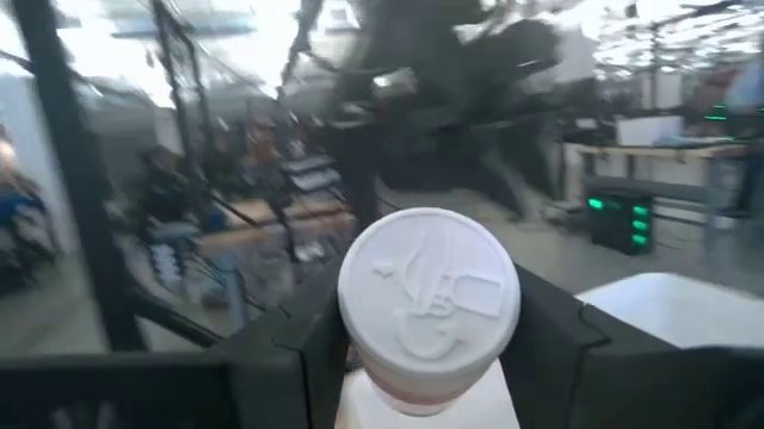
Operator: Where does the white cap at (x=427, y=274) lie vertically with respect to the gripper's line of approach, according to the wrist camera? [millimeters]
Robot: up: 13
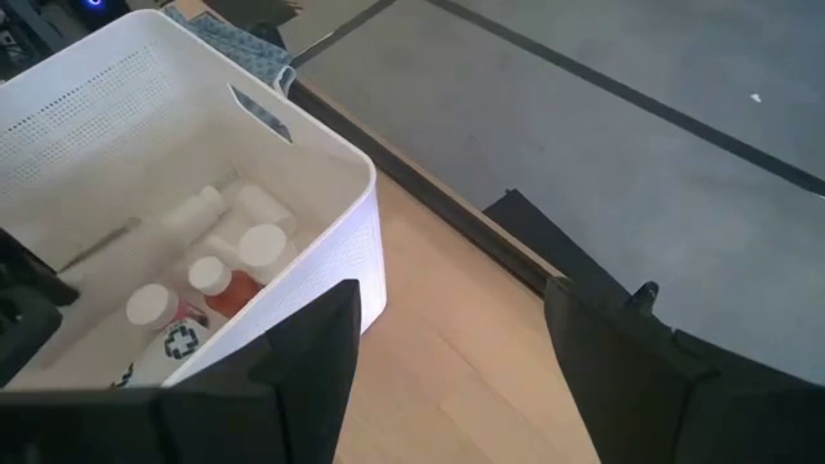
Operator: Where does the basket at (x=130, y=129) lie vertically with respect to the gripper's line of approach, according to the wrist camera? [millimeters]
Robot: up: 6
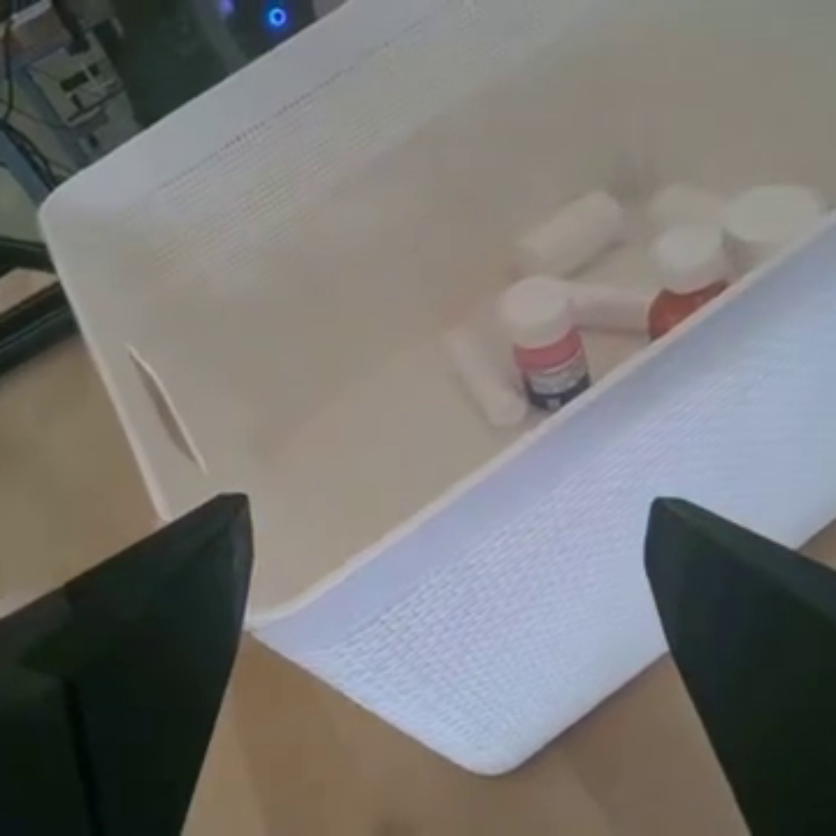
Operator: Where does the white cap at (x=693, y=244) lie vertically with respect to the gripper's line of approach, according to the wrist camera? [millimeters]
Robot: up: 7
